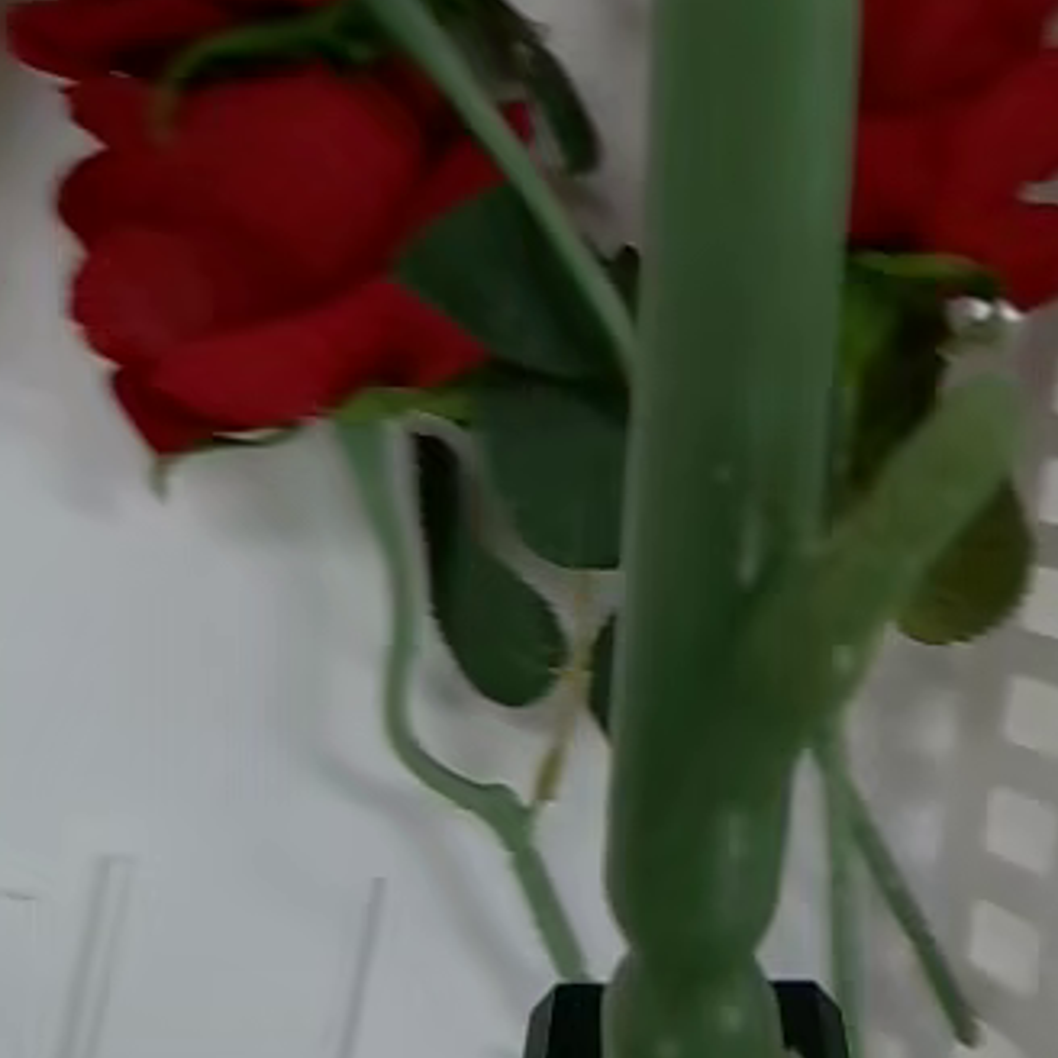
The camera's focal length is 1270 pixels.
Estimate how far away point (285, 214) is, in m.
0.208
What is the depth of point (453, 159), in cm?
21.2
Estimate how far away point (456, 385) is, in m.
0.223
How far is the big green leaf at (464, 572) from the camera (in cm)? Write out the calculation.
Physical span ≈ 4.6 cm
Edges: (419, 499), (541, 697)
Span in pixels = √((541 - 419)² + (697 - 499)²) = 233 px
Distance from the camera = focal length · physical span / span in pixels = 1270 · 4.6 / 233 = 25.1 cm
